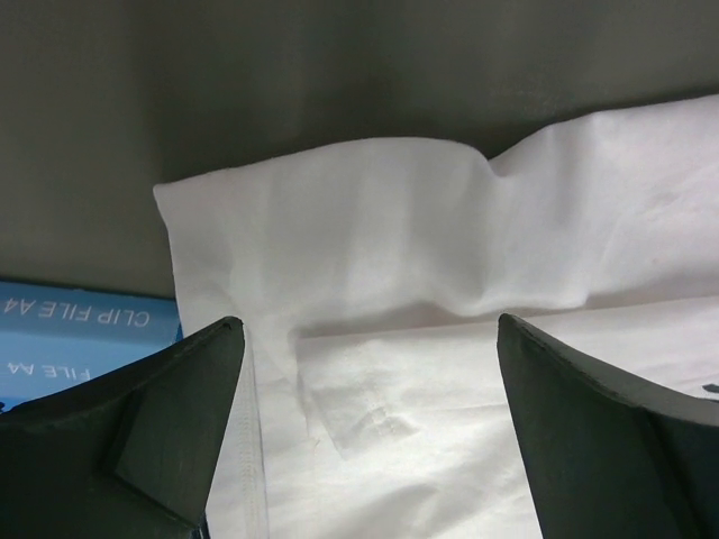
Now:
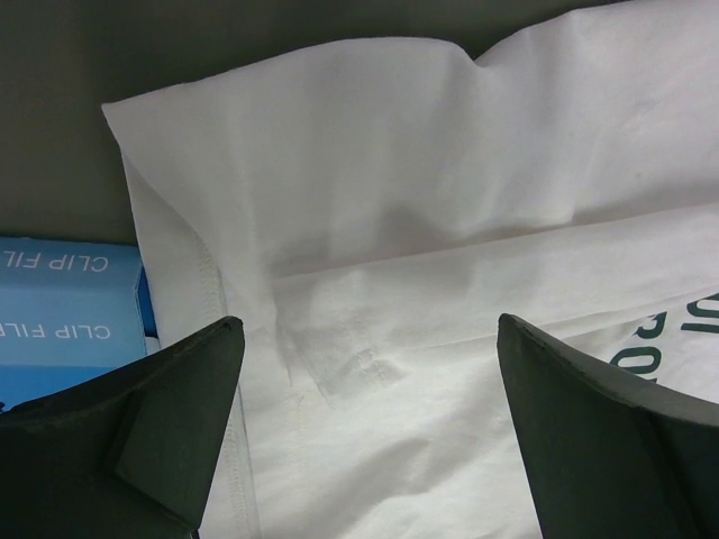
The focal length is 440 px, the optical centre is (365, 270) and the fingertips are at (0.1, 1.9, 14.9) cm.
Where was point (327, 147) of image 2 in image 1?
[352, 231]
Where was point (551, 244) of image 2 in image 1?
[563, 326]
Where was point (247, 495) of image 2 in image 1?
[261, 525]
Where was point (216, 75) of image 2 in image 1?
[255, 163]
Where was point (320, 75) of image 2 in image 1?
[349, 168]
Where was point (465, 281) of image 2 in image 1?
[478, 353]
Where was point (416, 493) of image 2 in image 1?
[420, 537]
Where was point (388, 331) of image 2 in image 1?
[402, 392]
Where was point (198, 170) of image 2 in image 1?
[234, 244]
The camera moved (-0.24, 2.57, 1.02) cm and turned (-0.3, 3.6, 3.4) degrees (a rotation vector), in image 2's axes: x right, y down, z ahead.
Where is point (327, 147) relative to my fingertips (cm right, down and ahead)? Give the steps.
Match in image 1: (352, 231)
Lens distortion: small
Corrected for the turn = (352, 231) rotated by (0.3, -3.6, -3.4) degrees = (322, 230)
Shift in y = 230 - 147 = 83 px
Pixels from centre = 230 - 270 = -40 px
Depth = (focal length · move down - pixels from centre · move ahead) / shift = (440 · 2.57 - (-40) · 1.02) / 83 = (1130.8 - (-40.8)) / 83 = 1171.6 / 83 = 14.1 cm
Right of the camera = (x - centre x) · depth / focal length = (327 - 365) · 14.1 / 440 = -1.2 cm
Down from the camera = (y - centre y) · depth / focal length = (147 - 270) · 14.1 / 440 = -3.9 cm
Offset = (right, down, depth) - fingertips = (-1.2, -3.9, 14.1) - (0.1, 1.9, 14.9) = (-1.3, -5.8, -0.8) cm
Would closing now pinch that exact spot? no
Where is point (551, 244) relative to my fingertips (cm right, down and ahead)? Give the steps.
Match in image 1: (563, 326)
Lens distortion: small
Corrected for the turn = (563, 326) rotated by (0.3, -3.6, -3.4) degrees = (533, 312)
Shift in y = 312 - 244 = 68 px
Pixels from centre = 312 - 270 = 42 px
Depth = (focal length · move down - pixels from centre · move ahead) / shift = (440 · 2.57 - 42 · 1.02) / 68 = (1130.8 - 42.84) / 68 = 1087.96 / 68 = 16.0 cm
Right of the camera = (x - centre x) · depth / focal length = (551 - 365) · 16.0 / 440 = 6.8 cm
Down from the camera = (y - centre y) · depth / focal length = (244 - 270) · 16.0 / 440 = -0.9 cm
Offset = (right, down, depth) - fingertips = (6.8, -0.9, 16.0) - (0.1, 1.9, 14.9) = (6.7, -2.8, 1.1) cm
Would closing now pinch that exact spot? no
